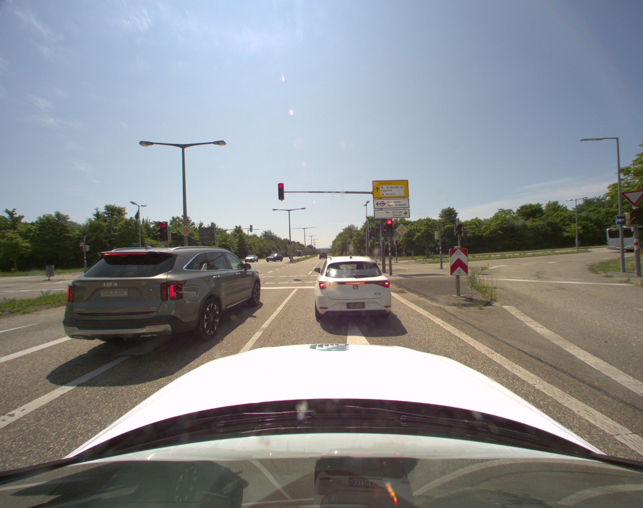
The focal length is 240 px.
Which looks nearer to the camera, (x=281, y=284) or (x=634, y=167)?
(x=281, y=284)

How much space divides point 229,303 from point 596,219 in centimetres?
8220

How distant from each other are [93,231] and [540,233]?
96.2 m

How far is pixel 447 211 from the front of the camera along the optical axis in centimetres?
5504

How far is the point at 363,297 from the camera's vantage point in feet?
15.8

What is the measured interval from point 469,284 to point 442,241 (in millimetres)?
50745

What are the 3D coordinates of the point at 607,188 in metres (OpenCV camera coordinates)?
(22.31, -4.98, 19.06)

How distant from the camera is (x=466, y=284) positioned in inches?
367

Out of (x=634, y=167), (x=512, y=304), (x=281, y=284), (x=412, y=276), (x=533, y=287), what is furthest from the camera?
(x=634, y=167)

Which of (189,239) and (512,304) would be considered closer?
(512,304)

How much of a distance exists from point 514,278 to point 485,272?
3.53m

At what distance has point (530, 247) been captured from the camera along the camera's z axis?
181ft

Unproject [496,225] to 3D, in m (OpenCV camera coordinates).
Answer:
(40.23, -6.25, 56.68)

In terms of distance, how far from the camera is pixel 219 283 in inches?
191

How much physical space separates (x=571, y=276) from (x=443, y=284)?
8.10 meters

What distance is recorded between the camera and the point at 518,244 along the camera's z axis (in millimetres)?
55549

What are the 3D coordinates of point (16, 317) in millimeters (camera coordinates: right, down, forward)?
(-8131, 1673, 6309)

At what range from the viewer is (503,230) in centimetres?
5794

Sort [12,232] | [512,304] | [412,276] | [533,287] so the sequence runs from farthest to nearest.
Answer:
[12,232], [412,276], [533,287], [512,304]

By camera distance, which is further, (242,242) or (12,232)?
(242,242)

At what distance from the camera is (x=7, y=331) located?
5139 mm

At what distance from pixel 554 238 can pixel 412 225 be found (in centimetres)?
3144

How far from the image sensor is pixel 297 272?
1941 centimetres
